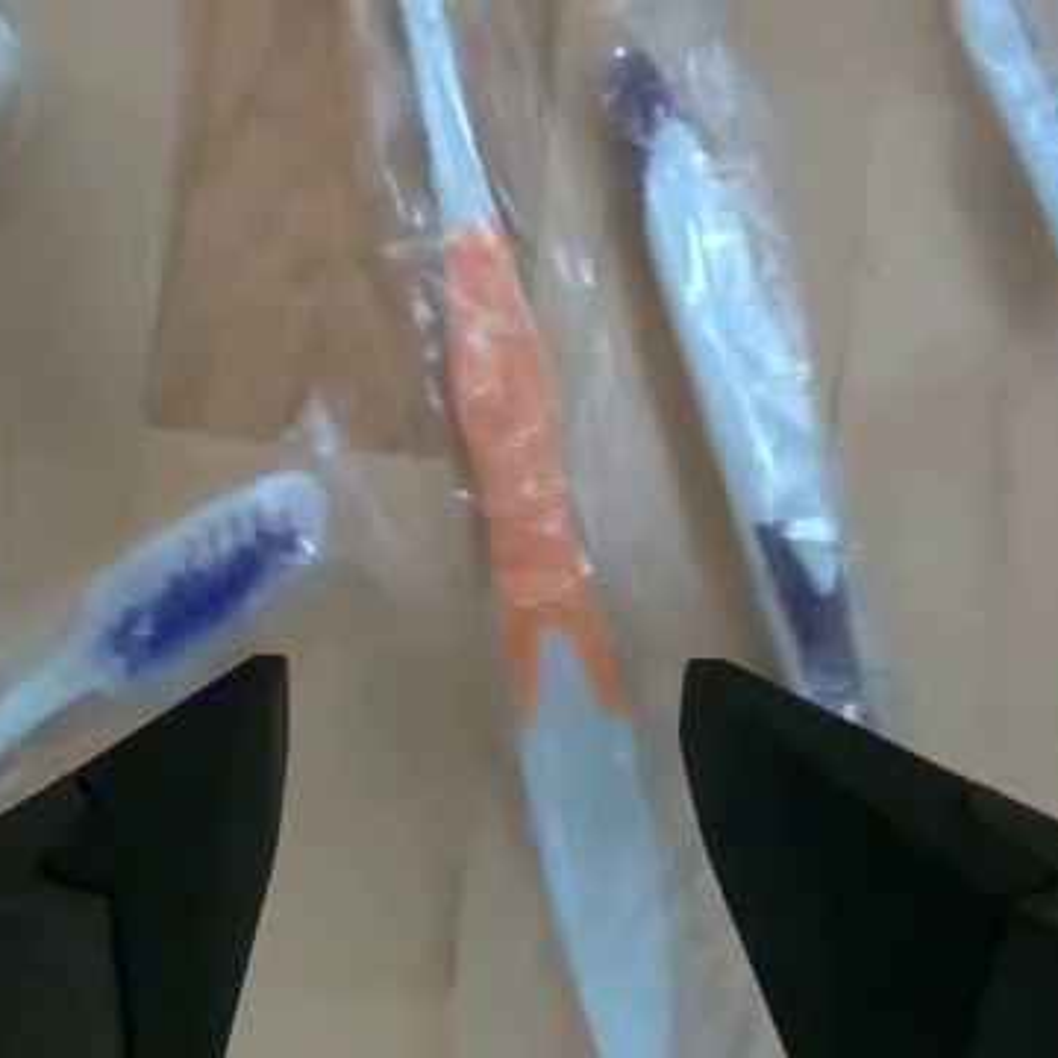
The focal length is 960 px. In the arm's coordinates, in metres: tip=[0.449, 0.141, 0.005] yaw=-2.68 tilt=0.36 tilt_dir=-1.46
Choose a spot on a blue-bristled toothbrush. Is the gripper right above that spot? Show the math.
Blue-bristled toothbrush: pixel (148, 639)
Going straight down, the gripper lands at: (465, 675)
Gap right in the image ~ -0.040 m
Gap up in the image ~ 0.005 m
Image right, in the arm's axes = (cos(yaw), sin(yaw)) = (cos(-2.68), sin(-2.68)) = (-0.895, -0.445)
Image up, in the arm's axes = (-sin(yaw), cos(yaw)) = (0.445, -0.895)
Move = gap right * image right + gap up * image up = -0.040 * (-0.895, -0.445) + 0.005 * (0.445, -0.895) = (0.038, 0.013) m
New position = tip + move = (0.449, 0.141) + (0.038, 0.013) = (0.487, 0.154) m
Distance to move = sqrt(0.038**2 + 0.013**2) = 0.040 m
Lined up (within 0.02 m)? 0.040 >= 0.02, so no
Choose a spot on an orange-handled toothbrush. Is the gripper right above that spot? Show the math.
Orange-handled toothbrush: pixel (521, 533)
Going straight down, the gripper lands at: (465, 675)
Gap right in the image ~ 0.007 m
Gap up in the image ~ 0.018 m
Image right, in the arm's axes = (cos(yaw), sin(yaw)) = (cos(-2.68), sin(-2.68)) = (-0.895, -0.445)
Image up, in the arm's axes = (-sin(yaw), cos(yaw)) = (0.445, -0.895)
Move = gap right * image right + gap up * image up = 0.007 * (-0.895, -0.445) + 0.018 * (0.445, -0.895) = (0.002, -0.019) m
New position = tip + move = (0.449, 0.141) + (0.002, -0.019) = (0.451, 0.122) m
Distance to move = sqrt(0.002**2 + (-0.019)**2) = 0.019 m
Lined up (within 0.02 m)? 0.019 < 0.02, so yes
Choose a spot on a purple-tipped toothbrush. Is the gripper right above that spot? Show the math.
Purple-tipped toothbrush: pixel (745, 415)
Going straight down, the gripper lands at: (465, 675)
Gap right in the image ~ 0.037 m
Gap up in the image ~ 0.033 m
Image right, in the arm's axes = (cos(yaw), sin(yaw)) = (cos(-2.68), sin(-2.68)) = (-0.895, -0.445)
Image up, in the arm's axes = (-sin(yaw), cos(yaw)) = (0.445, -0.895)
Move = gap right * image right + gap up * image up = 0.037 * (-0.895, -0.445) + 0.033 * (0.445, -0.895) = (-0.018, -0.046) m
New position = tip + move = (0.449, 0.141) + (-0.018, -0.046) = (0.431, 0.095) m
Distance to move = sqrt((-0.018)**2 + (-0.046)**2) = 0.049 m
Lined up (within 0.02 m)? 0.049 >= 0.02, so no
